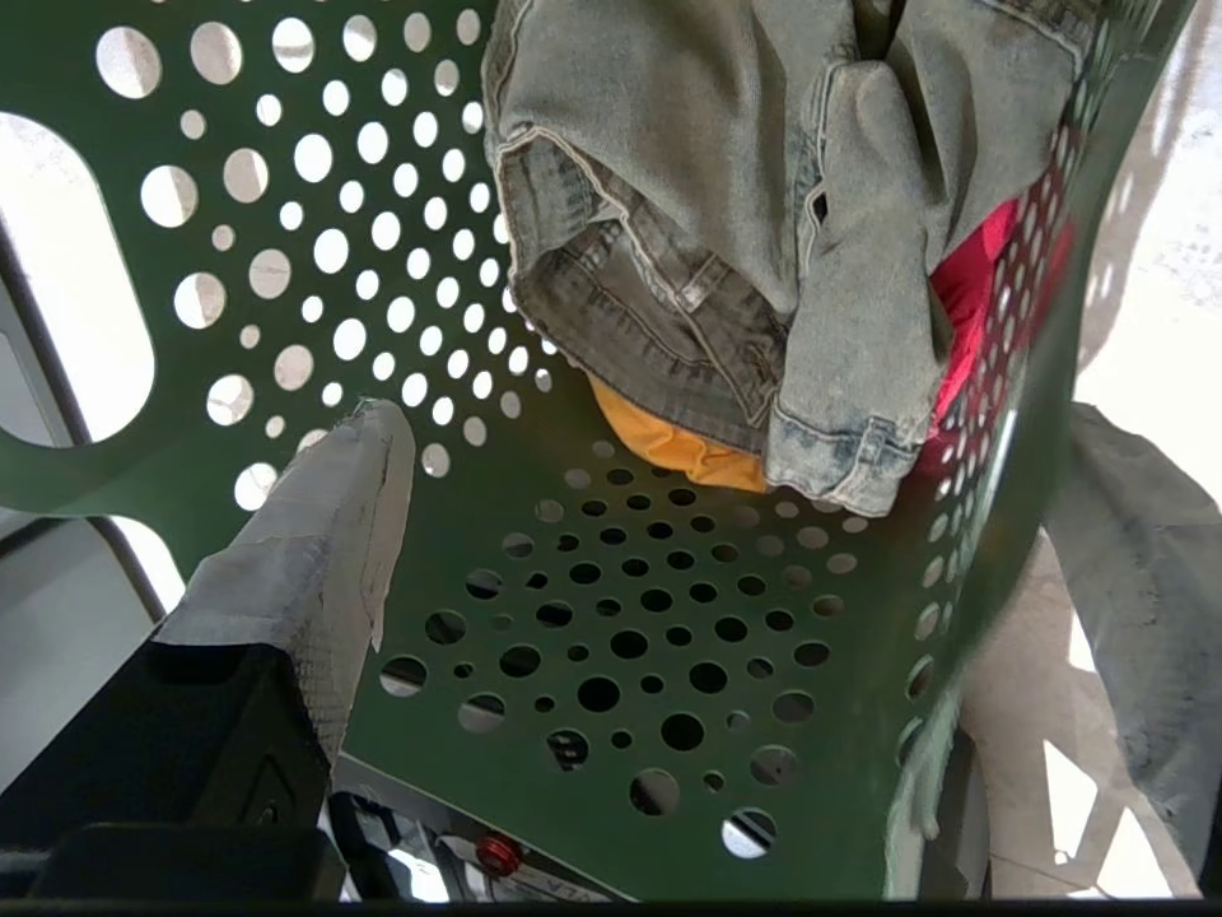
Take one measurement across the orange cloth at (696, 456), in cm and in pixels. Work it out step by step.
True span: about 10.2 cm
Edges: (601, 410), (764, 489)
Apparent span = sqrt((764 - 601)^2 + (489 - 410)^2) = 181 px
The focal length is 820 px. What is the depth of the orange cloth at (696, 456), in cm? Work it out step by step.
Distance = focal length * true span / apparent span = 820 * 10.2 / 181 = 46.2 cm
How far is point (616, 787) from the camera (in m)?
0.32
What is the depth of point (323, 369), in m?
0.34
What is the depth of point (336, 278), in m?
0.33
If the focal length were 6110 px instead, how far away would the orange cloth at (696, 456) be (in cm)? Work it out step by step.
Distance = focal length * true span / apparent span = 6110 * 10.2 / 181 = 344.3 cm
